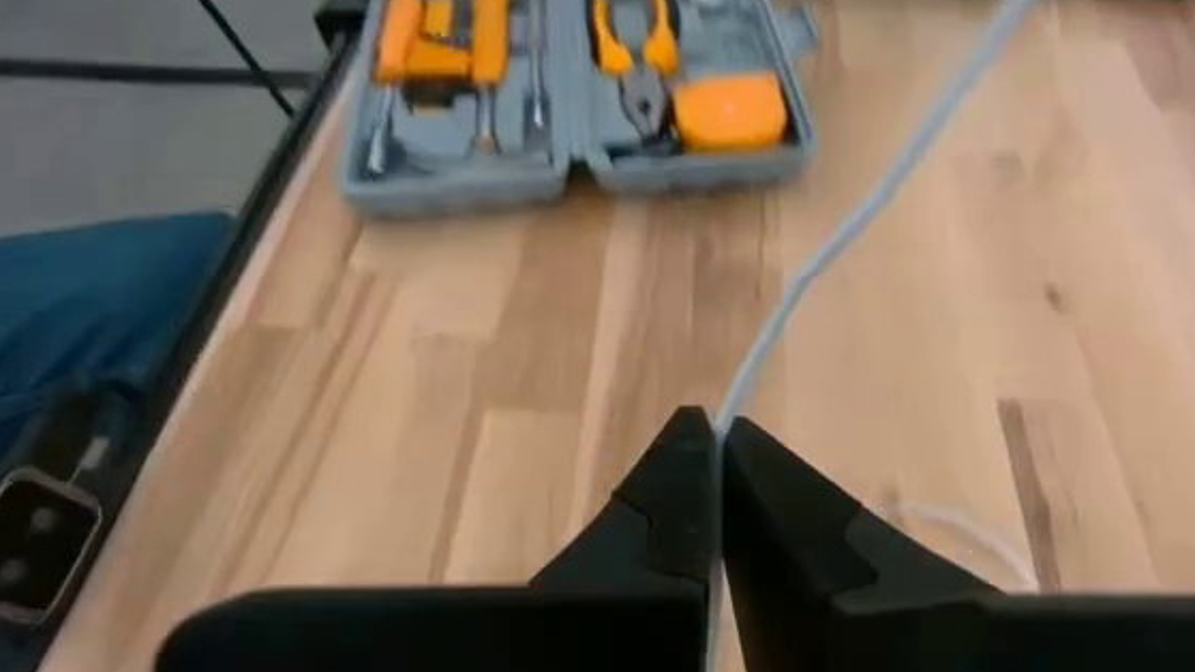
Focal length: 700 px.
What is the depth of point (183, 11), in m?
1.777
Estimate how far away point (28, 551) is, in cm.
23.6
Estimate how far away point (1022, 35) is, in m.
0.438
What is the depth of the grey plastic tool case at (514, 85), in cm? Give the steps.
Physical size ≈ 24.5 cm
Edge pixels: (353, 99), (791, 62)
Size in pixels = √((791 - 353)² + (99 - 62)²) = 440 px
Depth = focal length × physical size / size in pixels = 700 × 24.5 / 440 = 39.0 cm
